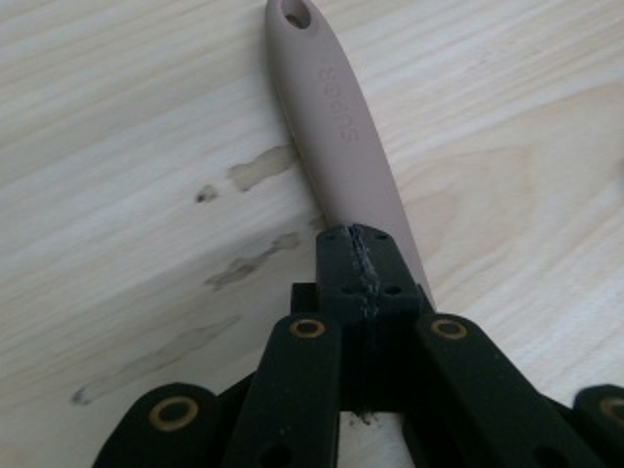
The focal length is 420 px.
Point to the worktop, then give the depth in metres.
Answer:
(47,147), 0.120 metres

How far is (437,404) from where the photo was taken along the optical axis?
0.207ft

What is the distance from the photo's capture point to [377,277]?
81 millimetres

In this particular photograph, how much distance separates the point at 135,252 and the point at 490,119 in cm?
11.6

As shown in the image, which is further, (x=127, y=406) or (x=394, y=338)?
(x=127, y=406)

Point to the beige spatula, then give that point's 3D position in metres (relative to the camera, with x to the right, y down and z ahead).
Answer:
(340,137), at (0.007, -0.023, 0.099)

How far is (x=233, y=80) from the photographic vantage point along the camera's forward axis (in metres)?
0.13

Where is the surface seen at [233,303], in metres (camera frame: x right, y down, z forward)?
(-0.022, 0.019, 0.118)

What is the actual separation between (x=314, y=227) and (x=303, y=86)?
40 millimetres

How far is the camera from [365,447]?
111 mm

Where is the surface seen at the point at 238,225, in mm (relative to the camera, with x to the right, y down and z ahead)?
(-21, -3, 122)

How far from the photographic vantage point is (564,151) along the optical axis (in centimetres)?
13.6

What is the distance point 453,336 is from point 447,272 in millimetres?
57

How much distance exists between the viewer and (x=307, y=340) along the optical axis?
0.07 metres

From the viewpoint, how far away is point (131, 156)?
122mm

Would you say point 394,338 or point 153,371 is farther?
point 153,371

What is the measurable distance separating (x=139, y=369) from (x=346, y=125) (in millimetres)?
83

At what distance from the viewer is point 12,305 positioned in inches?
4.46

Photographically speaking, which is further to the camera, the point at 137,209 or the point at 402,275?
the point at 137,209
